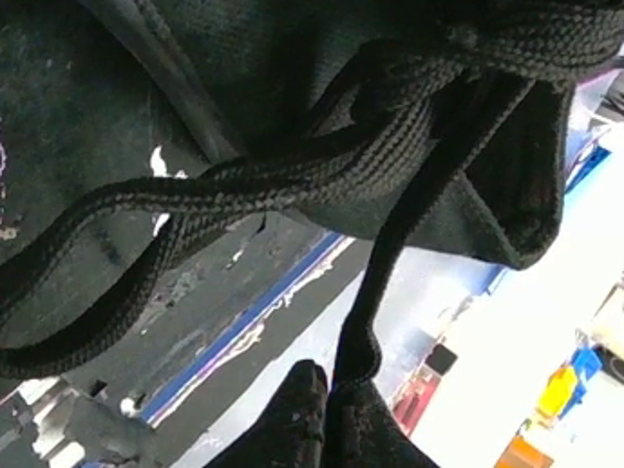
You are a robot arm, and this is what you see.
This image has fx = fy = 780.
1. Work out how far the surface at <281, 118> is from the camera's viewpoint. In inches, please.
5.1
2. How do the surface at <559, 150> and the surface at <351, 394> compare, which is closer to the camera?
surface at <351, 394>
3. The surface at <572, 69> and the surface at <559, 150>: distance, in inches?
3.1
4. Which of the surface at <105, 127> or the surface at <572, 69> is the shorter distance from the camera?
surface at <572, 69>
